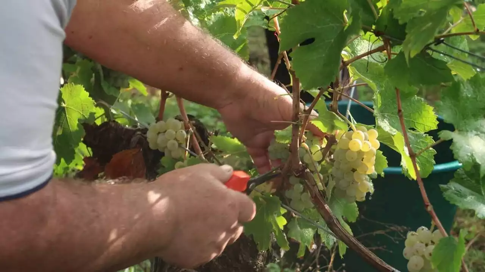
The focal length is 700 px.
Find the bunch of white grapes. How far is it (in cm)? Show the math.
Location: (354, 163)
Opposite edges: (348, 201), (362, 126)
Size in pixels = sqrt((362 - 348)^2 + (201 - 126)^2) = 76 px
Real size: about 10.9 cm
Distance = focal length * real size / size in pixels = 700 * 10.9 / 76 = 100.4 cm
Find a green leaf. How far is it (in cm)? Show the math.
Location: (71, 120)
Opposite edges: (58, 162), (77, 85)
Size in pixels = sqrt((77 - 58)^2 + (162 - 85)^2) = 79 px
Real size: about 14.0 cm
Distance = focal length * real size / size in pixels = 700 * 14.0 / 79 = 124.1 cm
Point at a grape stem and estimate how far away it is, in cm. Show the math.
Location: (415, 166)
Opposite edges: (396, 88), (443, 236)
Size in pixels = sqrt((443 - 396)^2 + (236 - 88)^2) = 155 px
Real size: about 20.1 cm
Distance = focal length * real size / size in pixels = 700 * 20.1 / 155 = 90.8 cm
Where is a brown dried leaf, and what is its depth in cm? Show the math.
Location: (126, 164)
Opposite edges: (104, 170), (144, 160)
Size in pixels = sqrt((144 - 104)^2 + (170 - 160)^2) = 41 px
Real size: about 7.3 cm
Distance = focal length * real size / size in pixels = 700 * 7.3 / 41 = 124.6 cm
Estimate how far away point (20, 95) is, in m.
0.807
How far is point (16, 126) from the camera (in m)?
0.805
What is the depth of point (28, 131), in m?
0.816
